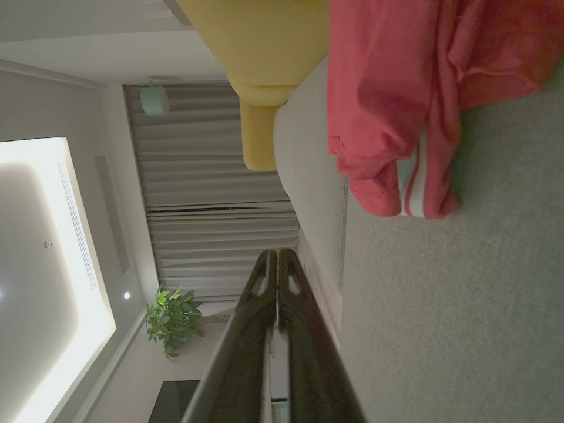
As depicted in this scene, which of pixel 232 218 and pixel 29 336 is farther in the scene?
pixel 232 218

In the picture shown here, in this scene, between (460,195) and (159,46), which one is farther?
(159,46)

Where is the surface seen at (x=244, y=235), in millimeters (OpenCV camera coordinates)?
(-516, 329, 3972)

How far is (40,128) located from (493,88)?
320.9 centimetres

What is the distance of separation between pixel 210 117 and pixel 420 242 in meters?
3.653

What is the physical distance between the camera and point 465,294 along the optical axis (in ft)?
0.526

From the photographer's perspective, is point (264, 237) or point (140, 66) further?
point (264, 237)

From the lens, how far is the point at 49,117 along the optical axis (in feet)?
8.276

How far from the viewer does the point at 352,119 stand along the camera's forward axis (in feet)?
0.549

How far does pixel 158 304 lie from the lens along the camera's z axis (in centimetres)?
342.7

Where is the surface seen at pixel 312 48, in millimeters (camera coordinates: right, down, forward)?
(74, -393, 727)

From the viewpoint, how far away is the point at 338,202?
589 mm

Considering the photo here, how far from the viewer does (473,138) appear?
0.156m

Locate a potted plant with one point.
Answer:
[172, 318]

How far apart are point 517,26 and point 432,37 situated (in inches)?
1.18

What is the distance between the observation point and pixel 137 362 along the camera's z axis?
3102 millimetres

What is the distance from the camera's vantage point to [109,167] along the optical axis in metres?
3.503

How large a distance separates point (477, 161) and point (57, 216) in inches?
126.83
